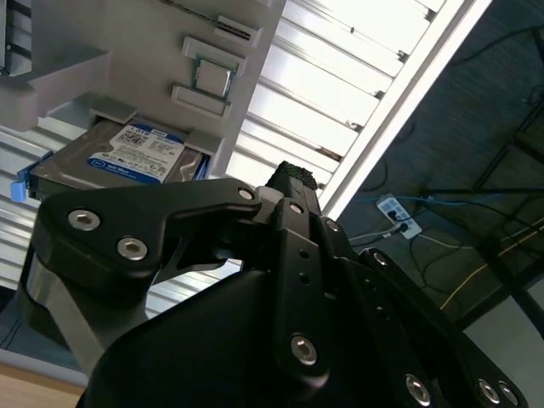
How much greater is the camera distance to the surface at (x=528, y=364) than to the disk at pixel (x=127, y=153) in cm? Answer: 109.6 cm
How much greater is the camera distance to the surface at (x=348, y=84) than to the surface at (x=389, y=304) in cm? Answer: 24.9 cm
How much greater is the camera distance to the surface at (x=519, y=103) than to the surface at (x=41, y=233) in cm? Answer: 107.4 cm
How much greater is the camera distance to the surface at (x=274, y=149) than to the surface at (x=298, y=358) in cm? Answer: 31.7 cm
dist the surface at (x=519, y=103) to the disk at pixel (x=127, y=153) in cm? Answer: 133.4 cm
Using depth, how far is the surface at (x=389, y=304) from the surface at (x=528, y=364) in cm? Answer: 178.1 cm
